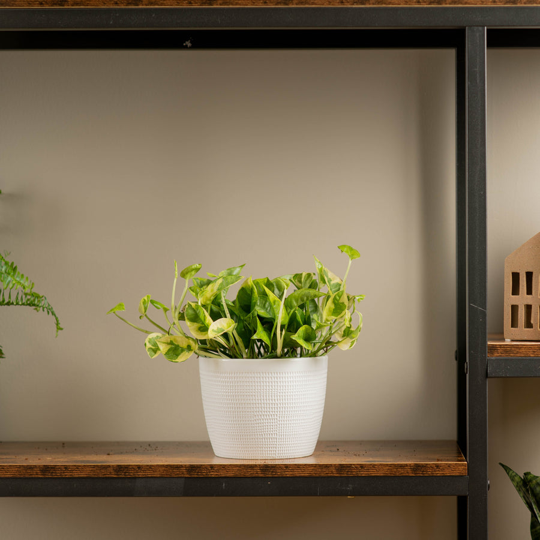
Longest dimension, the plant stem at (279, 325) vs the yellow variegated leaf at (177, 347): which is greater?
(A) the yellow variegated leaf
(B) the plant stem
B
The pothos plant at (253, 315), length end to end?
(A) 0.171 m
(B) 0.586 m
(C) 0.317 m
C
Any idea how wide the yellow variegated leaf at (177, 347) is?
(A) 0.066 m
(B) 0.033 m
B
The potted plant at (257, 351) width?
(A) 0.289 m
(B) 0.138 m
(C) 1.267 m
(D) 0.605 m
A
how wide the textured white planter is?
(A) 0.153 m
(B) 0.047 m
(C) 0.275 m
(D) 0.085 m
A
